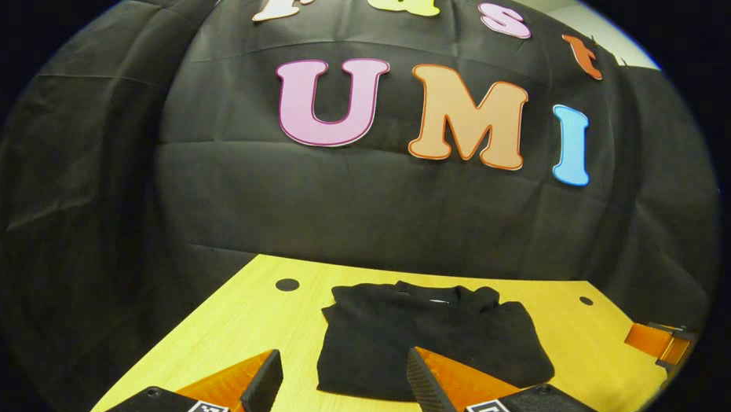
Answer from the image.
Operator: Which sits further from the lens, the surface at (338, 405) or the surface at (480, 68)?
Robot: the surface at (480, 68)
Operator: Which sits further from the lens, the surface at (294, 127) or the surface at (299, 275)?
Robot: the surface at (294, 127)
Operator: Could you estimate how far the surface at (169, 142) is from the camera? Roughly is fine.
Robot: 0.58 m
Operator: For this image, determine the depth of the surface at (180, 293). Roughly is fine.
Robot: 0.63 m
